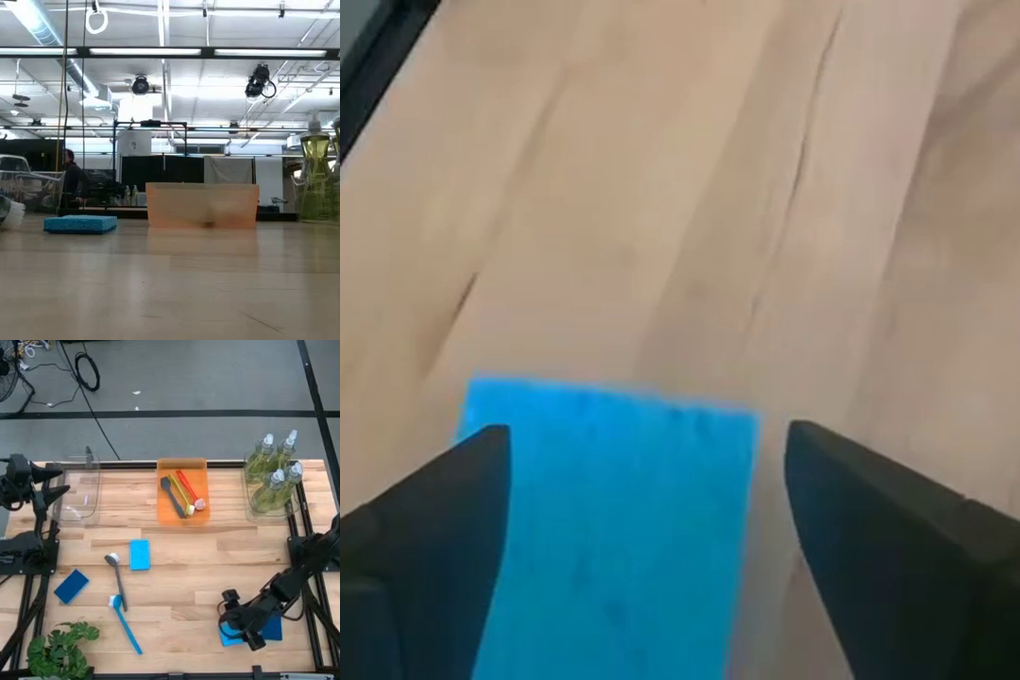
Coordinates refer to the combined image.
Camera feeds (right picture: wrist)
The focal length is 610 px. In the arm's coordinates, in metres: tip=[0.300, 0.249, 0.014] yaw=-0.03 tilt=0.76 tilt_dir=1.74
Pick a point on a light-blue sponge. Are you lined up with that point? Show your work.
Light-blue sponge: at (609, 520)
Where the gripper would land, going straight down: (661, 461)
Offset right in the image ~ -0.011 m
Offset up in the image ~ -0.011 m
Image right, in the arm's axes = (cos(yaw), sin(yaw)) = (cos(-0.03), sin(-0.03)) = (1.000, -0.030)
Image up, in the arm's axes = (-sin(yaw), cos(yaw)) = (0.030, 1.000)
Move = offset right * image right + offset up * image up = -0.011 * (1.000, -0.030) + (-0.011) * (0.030, 1.000) = (-0.011, -0.011) m
Goal = tip + move = (0.300, 0.249) + (-0.011, -0.011) = (0.289, 0.238) m
Length of the move = sqrt((-0.011)**2 + (-0.011)**2) = 0.016 m
Lined up (within 0.02 m)? 0.016 < 0.02, so yes
